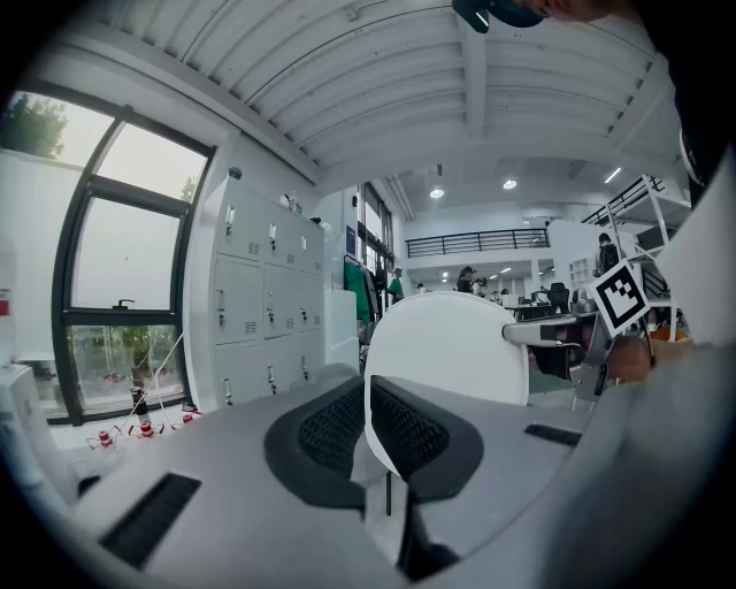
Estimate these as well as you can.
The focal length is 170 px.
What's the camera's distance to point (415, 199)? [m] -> 5.921
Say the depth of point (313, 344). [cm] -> 134.9
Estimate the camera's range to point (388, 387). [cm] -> 9.1
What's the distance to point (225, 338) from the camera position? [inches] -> 28.8
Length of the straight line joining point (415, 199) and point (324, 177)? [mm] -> 4937
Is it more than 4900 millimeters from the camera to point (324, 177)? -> no
